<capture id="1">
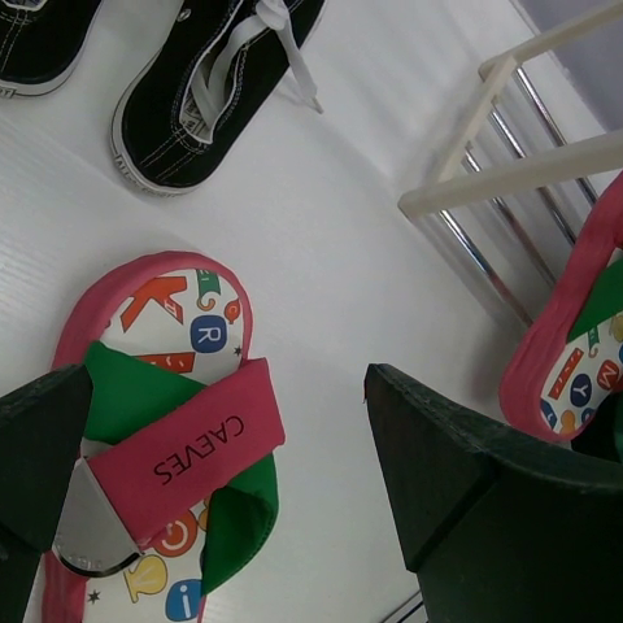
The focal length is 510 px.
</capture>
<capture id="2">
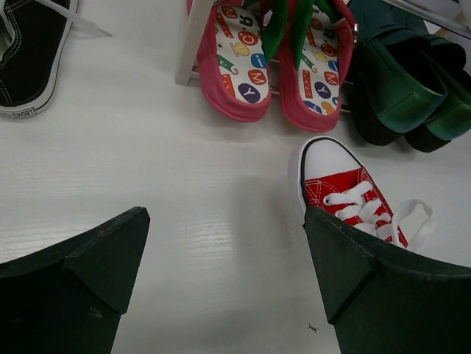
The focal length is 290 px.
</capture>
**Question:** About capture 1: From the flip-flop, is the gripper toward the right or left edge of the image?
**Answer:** right

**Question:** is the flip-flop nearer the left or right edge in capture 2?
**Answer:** right

